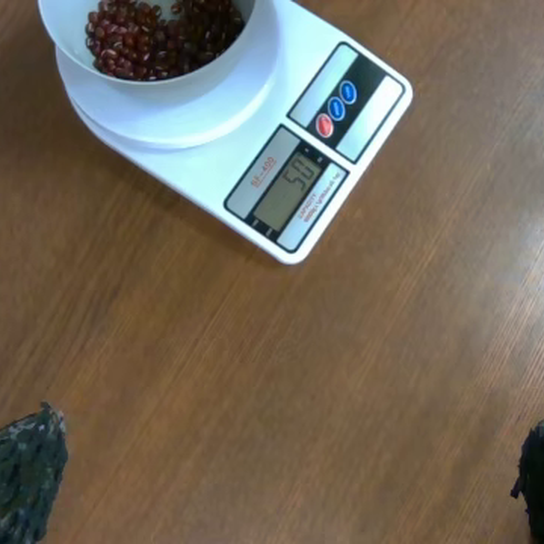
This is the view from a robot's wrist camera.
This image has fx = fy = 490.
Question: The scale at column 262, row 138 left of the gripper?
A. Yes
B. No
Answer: A

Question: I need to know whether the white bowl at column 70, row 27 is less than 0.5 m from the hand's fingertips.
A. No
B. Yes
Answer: B

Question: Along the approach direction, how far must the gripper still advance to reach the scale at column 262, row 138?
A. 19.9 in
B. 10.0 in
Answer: B

